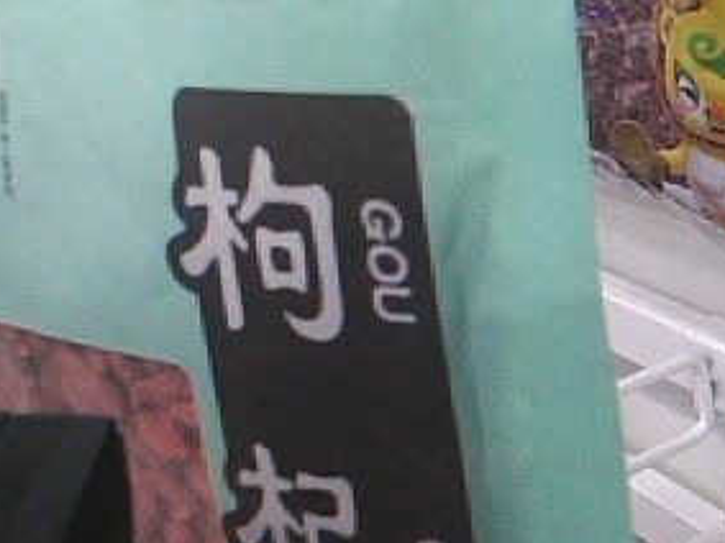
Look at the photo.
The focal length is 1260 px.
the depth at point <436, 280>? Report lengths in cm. The camera is 13.3cm from point <436, 280>.
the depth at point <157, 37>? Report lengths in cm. The camera is 13.4cm from point <157, 37>.
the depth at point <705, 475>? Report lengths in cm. The camera is 56.5cm from point <705, 475>.
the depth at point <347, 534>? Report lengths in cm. The camera is 14.9cm from point <347, 534>.
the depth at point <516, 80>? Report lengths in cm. The camera is 12.3cm from point <516, 80>.
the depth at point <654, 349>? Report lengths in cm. The camera is 53.1cm from point <654, 349>.
